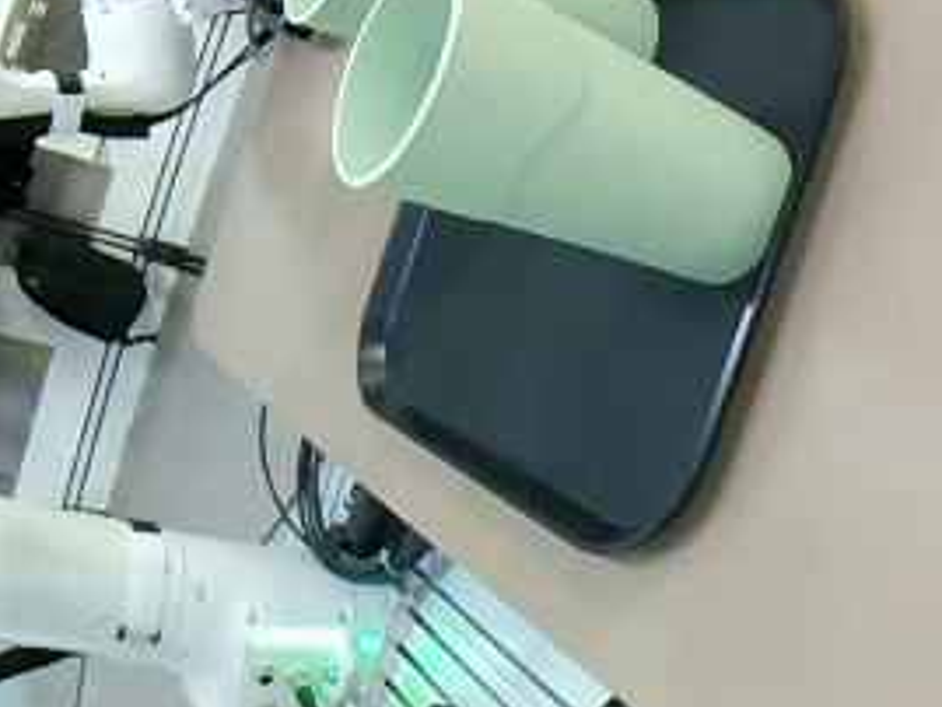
Prompt: Does the black tray at 562,372 need to move down or up in the image so that it reaches the cup?
Response: up

Prompt: If the robot picked up the cup and carried it to the black tray at 562,372, would that object end up farther from the camera or closer to it than where it started?
Response: farther

Prompt: Does the cup come in narrower than 3 cm? (Y/N)
Response: N

